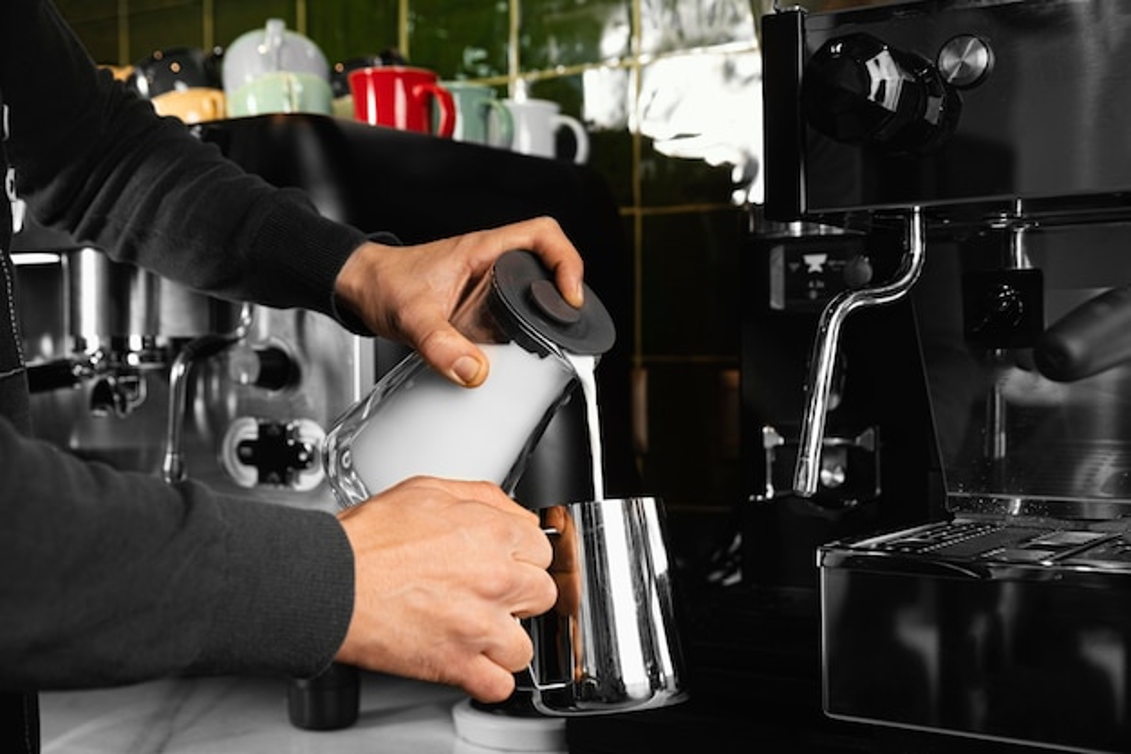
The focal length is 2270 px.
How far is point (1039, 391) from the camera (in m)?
1.546
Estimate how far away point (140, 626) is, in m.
1.172
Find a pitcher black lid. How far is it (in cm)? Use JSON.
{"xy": [546, 308], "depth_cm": 138.4}
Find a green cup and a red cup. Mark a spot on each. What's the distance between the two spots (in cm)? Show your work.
Green cup: at (280, 94), depth ~ 210.0 cm
Red cup: at (401, 100), depth ~ 210.1 cm
Difference in the image plane ~ 11.2 cm
Depth difference = 210.1 - 210.0 = 0.1 cm
Straight-line distance = sqrt(difference in the image plane**2 + depth difference**2) = sqrt(11.2**2 + 0.1**2) = 11.2 cm
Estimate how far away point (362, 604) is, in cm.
121.5
